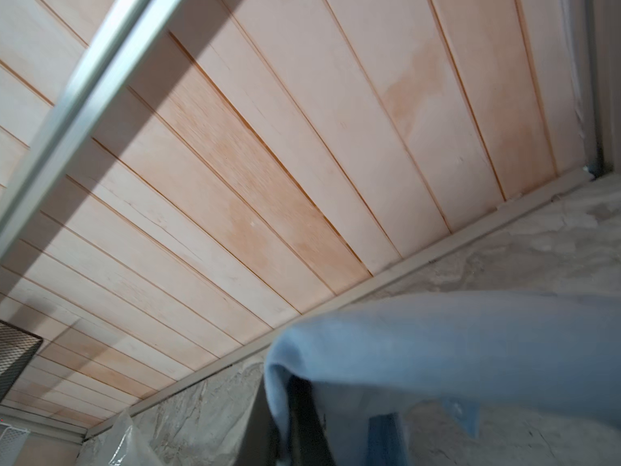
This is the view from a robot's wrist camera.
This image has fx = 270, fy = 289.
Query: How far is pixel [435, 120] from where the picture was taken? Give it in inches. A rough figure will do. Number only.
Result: 11
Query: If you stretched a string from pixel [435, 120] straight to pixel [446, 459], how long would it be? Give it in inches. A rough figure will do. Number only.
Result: 12
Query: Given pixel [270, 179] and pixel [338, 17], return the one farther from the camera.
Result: pixel [270, 179]
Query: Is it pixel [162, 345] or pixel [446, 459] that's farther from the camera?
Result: pixel [162, 345]
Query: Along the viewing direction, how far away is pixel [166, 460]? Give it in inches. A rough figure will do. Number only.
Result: 18
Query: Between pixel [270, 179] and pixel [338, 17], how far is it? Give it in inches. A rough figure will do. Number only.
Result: 6
